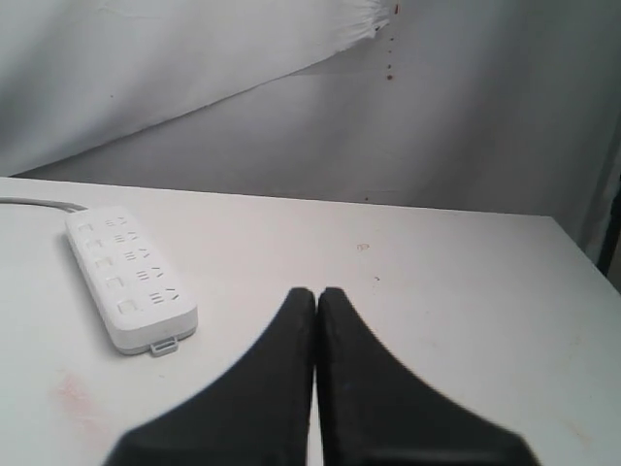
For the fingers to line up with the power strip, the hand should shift 0.137 m left.
